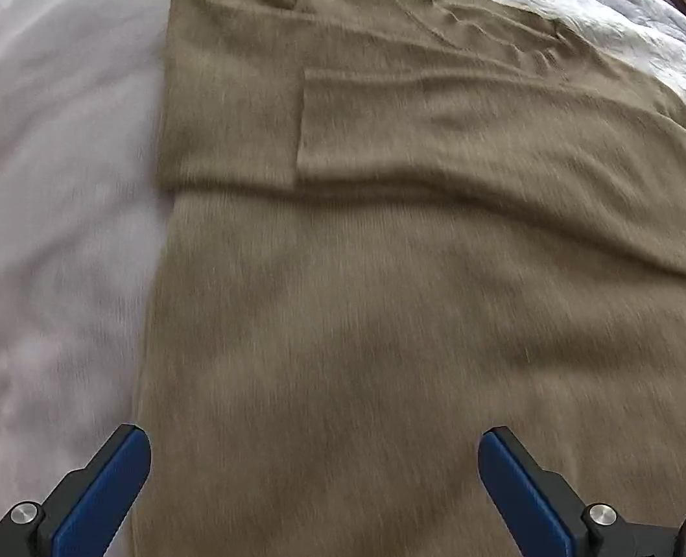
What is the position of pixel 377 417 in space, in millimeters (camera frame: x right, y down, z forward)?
(15, 60, 166)

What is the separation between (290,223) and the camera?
0.19 meters

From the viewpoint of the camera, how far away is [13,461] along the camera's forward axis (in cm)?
13.7

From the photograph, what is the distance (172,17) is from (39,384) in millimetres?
245

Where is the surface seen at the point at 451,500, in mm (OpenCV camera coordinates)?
(51, 99, 156)

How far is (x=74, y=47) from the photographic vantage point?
21.0 centimetres

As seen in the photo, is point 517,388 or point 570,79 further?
point 570,79

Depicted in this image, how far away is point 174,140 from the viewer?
0.643ft

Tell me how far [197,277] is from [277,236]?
4.3 centimetres

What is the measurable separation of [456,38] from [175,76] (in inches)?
7.64

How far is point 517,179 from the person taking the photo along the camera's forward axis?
0.21 meters

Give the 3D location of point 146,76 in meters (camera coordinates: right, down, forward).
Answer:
(-0.121, -0.132, 0.209)

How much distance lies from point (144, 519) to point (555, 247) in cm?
25.2

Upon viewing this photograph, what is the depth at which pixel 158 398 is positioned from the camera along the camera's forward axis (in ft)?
0.52

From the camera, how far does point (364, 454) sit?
0.527 ft

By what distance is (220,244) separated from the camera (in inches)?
7.20

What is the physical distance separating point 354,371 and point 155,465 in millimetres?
100

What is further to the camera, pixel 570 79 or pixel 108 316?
pixel 570 79

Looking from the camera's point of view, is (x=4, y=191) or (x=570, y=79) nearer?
(x=4, y=191)

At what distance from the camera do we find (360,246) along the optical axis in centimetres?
18.8

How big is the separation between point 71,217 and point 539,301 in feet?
0.83
